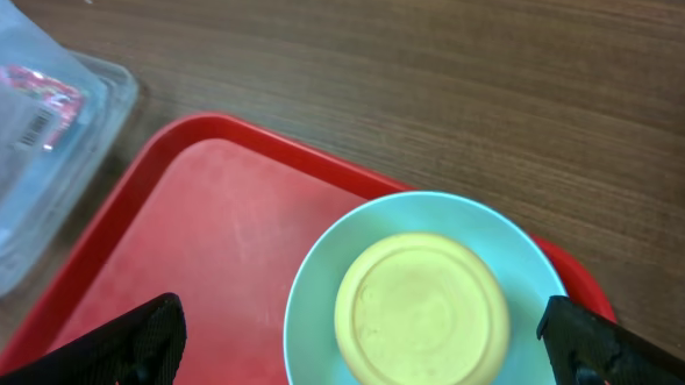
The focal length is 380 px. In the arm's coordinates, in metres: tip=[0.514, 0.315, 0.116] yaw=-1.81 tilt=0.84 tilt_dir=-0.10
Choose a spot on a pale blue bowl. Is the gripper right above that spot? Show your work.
Pale blue bowl: at (435, 212)
Where the gripper would land: (378, 317)
Offset right in the picture ≈ 0.021 m
Offset up in the picture ≈ 0.047 m
Picture right, in the arm's axes = (cos(yaw), sin(yaw)) = (cos(-1.81), sin(-1.81)) = (-0.237, -0.972)
Picture up, in the arm's axes = (-sin(yaw), cos(yaw)) = (0.972, -0.237)
Move = offset right * picture right + offset up * picture up = 0.021 * (-0.237, -0.972) + 0.047 * (0.972, -0.237) = (0.041, -0.032) m
Goal = tip + move = (0.514, 0.315) + (0.041, -0.032) = (0.555, 0.283) m
Length of the move = sqrt(0.041^2 + (-0.032)^2) = 0.052 m
Lined up (within 0.02 m)? 0.052 >= 0.02, so no
